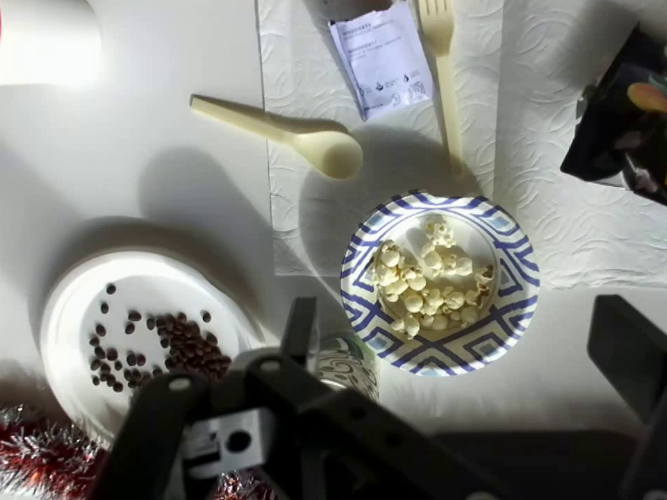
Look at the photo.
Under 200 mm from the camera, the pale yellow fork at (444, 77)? nope
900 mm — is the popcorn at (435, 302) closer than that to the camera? yep
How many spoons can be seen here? There is one spoon.
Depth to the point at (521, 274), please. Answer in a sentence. It's roughly 371 mm from the lens.
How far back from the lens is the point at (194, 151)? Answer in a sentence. It's about 432 mm away.
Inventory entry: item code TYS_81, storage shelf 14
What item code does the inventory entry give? TYS_81
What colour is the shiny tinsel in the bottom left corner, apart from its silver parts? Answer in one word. Red
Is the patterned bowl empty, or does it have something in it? The patterned bowl has some popcorn in it.
